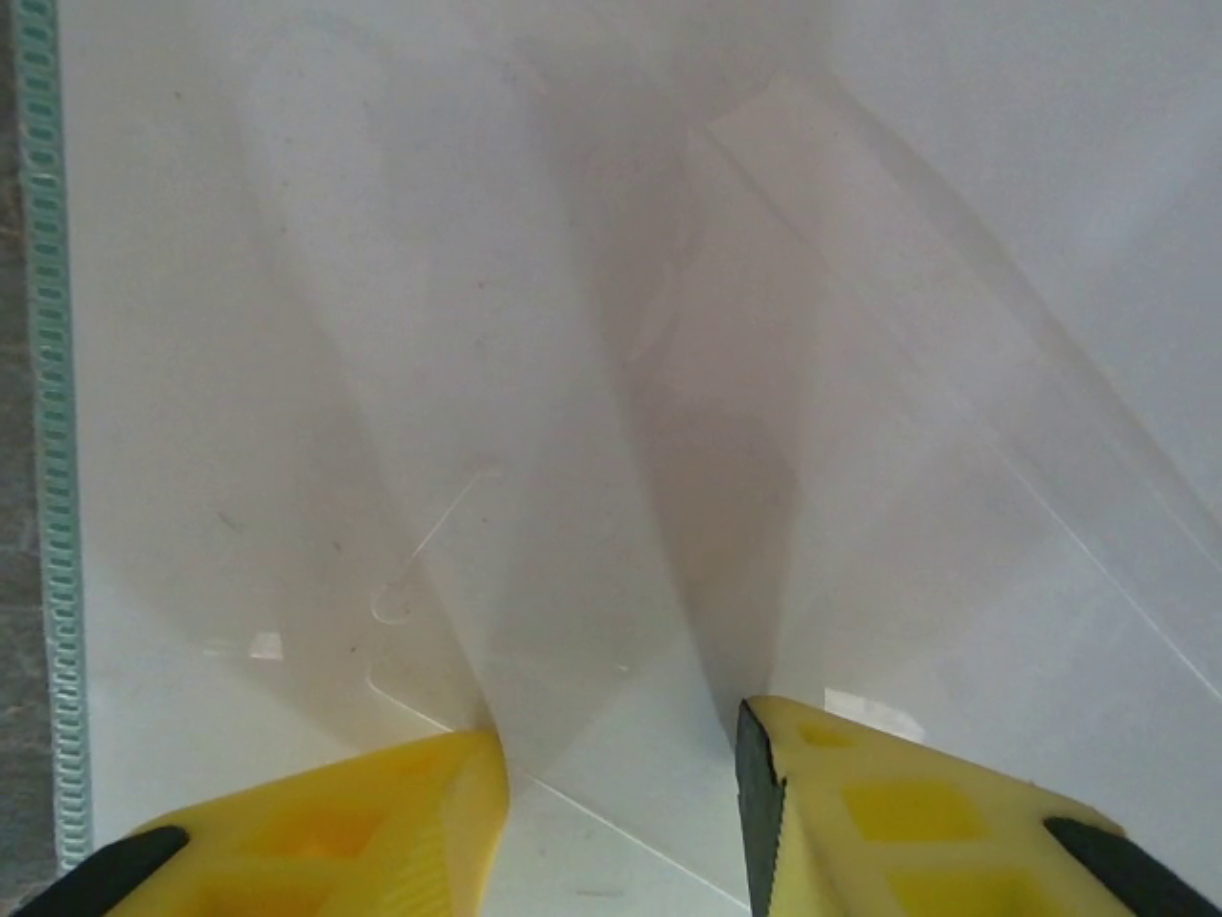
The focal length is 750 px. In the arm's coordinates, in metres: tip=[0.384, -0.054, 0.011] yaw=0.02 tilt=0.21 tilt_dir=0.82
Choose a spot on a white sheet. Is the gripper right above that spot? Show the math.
White sheet: at (382, 287)
Spot straight below the gripper: (611, 738)
Gap right in the picture ≈ -0.022 m
Gap up in the picture ≈ 0.055 m
Picture right, in the arm's axes = (cos(yaw), sin(yaw)) = (cos(0.02), sin(0.02)) = (1.000, 0.020)
Picture up, in the arm's axes = (-sin(yaw), cos(yaw)) = (-0.020, 1.000)
Move = gap right × picture right + gap up × picture up = -0.022 × (1.000, 0.020) + 0.055 × (-0.020, 1.000) = (-0.023, 0.055) m
New position = tip + move = (0.384, -0.054) + (-0.023, 0.055) = (0.361, 0.001) m
Distance to move = √((-0.023)² + 0.055²) = 0.060 m
Lined up (within 0.02 m)? 0.060 ≥ 0.02, so no
